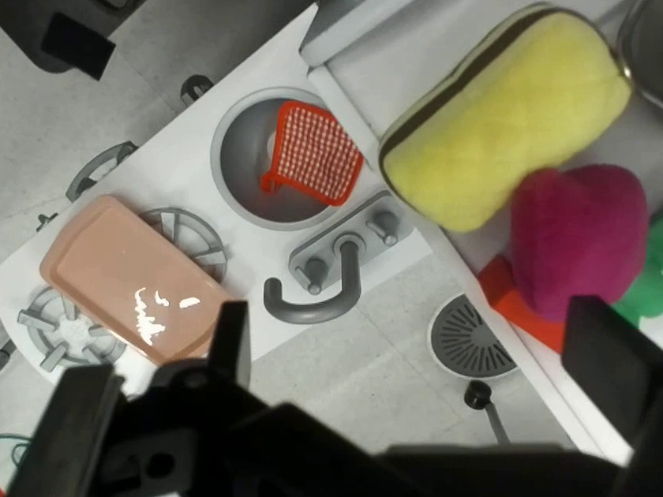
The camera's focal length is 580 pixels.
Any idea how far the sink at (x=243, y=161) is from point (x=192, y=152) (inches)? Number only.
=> 2.4
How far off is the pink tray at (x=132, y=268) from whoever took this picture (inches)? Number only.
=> 26.9
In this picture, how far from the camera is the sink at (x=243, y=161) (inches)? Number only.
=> 26.8
